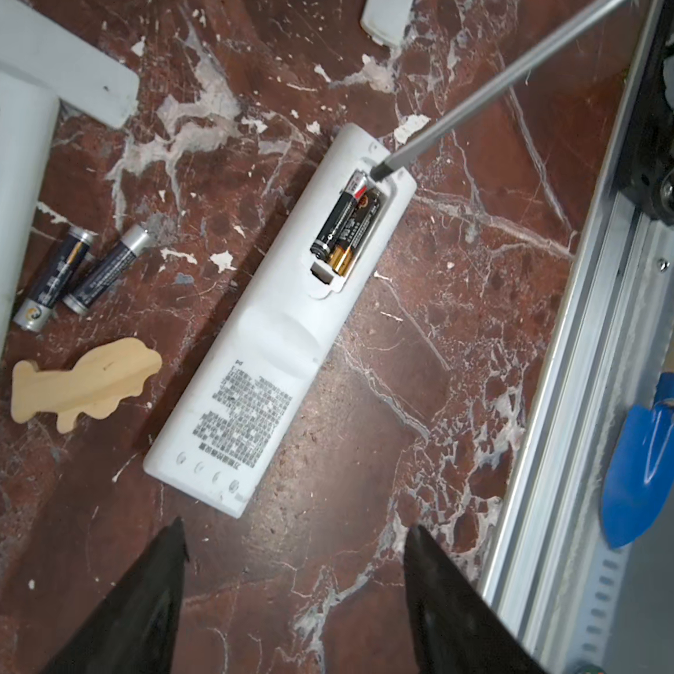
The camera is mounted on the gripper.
Relative to the end effector, the wooden cutout falls on the left.
The picture puts the wooden cutout at a depth of 16.3 cm.
